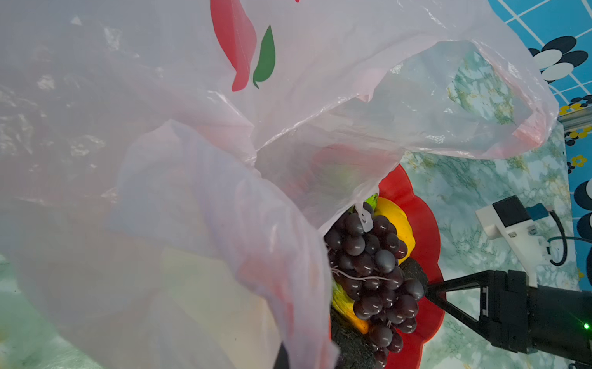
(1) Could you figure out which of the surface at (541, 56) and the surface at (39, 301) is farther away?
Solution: Looks like the surface at (541, 56).
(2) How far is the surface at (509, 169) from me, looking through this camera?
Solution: Around 534 mm.
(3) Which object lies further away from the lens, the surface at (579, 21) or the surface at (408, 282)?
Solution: The surface at (579, 21) lies farther out.
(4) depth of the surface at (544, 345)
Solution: Depth: 236 mm.
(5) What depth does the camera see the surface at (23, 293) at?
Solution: Roughly 201 mm.
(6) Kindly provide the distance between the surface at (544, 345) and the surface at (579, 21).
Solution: About 608 mm.
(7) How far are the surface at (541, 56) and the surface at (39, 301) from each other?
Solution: I'd say 915 mm.
